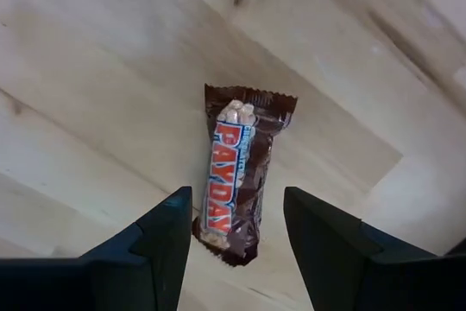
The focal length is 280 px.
Can you tell me how I should move the hand, sideways, vertically and forward or back, to get to the brown candy bar at (237, 173) (centimeters)? Digits only. Count left and down and forward as positive. Answer: [+0.2, -0.1, +2.6]
